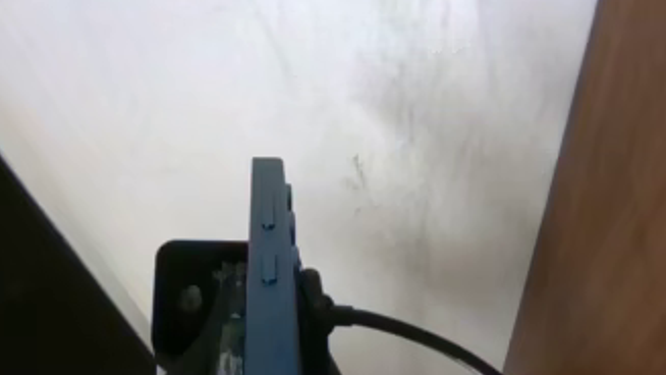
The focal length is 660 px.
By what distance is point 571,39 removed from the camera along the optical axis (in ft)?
1.54

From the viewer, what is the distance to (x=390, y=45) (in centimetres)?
41.5

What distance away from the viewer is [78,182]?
0.40 metres

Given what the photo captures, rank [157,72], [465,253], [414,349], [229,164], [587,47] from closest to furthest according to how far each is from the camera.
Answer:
[157,72] < [229,164] < [587,47] < [465,253] < [414,349]

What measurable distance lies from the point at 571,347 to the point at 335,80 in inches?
15.70

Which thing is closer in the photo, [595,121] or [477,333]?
[595,121]

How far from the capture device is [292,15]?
374mm

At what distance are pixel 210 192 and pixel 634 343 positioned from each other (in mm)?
358

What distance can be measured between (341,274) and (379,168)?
0.423 feet

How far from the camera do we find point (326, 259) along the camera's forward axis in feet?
1.83

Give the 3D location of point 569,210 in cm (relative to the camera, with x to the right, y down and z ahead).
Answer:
(19.8, 2.1, 56.9)

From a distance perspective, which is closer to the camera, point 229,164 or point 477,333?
point 229,164

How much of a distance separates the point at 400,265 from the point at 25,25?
0.39 metres

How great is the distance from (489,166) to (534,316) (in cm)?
25.4

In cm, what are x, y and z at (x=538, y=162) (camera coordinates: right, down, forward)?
(16.9, -2.0, 56.3)

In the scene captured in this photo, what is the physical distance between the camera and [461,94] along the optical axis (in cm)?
46.9

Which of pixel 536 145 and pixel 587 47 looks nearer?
pixel 587 47

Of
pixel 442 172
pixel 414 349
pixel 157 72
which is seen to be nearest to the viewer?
pixel 157 72

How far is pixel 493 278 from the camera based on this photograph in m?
0.69

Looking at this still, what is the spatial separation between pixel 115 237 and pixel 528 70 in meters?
0.31

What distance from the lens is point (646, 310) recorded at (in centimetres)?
50.5

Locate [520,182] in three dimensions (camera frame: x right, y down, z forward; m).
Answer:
(0.158, -0.003, 0.573)

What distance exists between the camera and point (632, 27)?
41.9 centimetres
